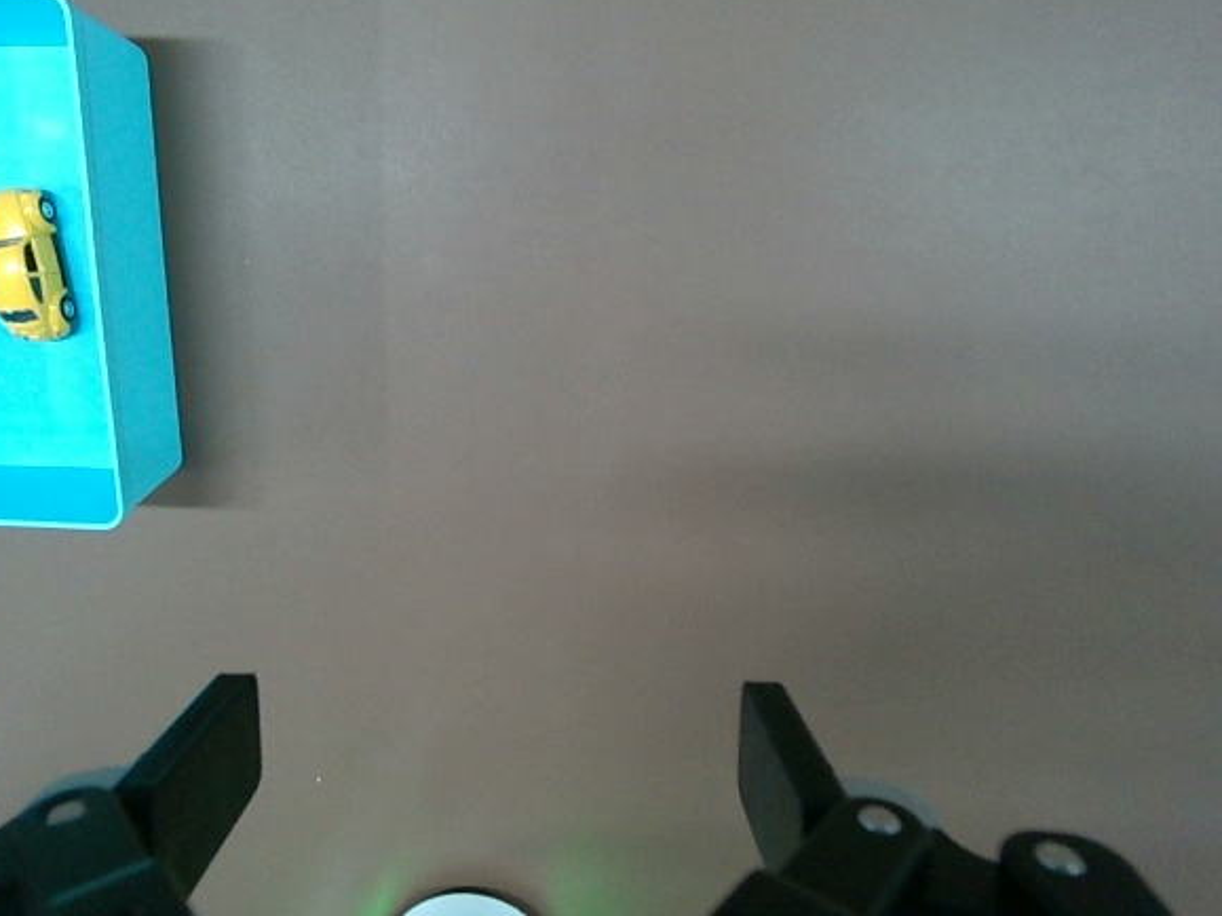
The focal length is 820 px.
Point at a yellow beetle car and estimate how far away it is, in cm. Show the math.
Pixel: (24, 283)
Edge pixels: (5, 191), (36, 338)
Apparent span = √((36 - 5)² + (338 - 191)²) = 150 px
Physical span ≈ 10.1 cm
Depth = focal length · physical span / apparent span = 820 · 10.1 / 150 = 55.2 cm
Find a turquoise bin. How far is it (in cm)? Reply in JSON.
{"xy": [1, 87], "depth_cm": 56.2}
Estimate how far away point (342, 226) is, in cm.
57.1
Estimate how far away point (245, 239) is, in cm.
57.7
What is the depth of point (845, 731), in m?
0.641
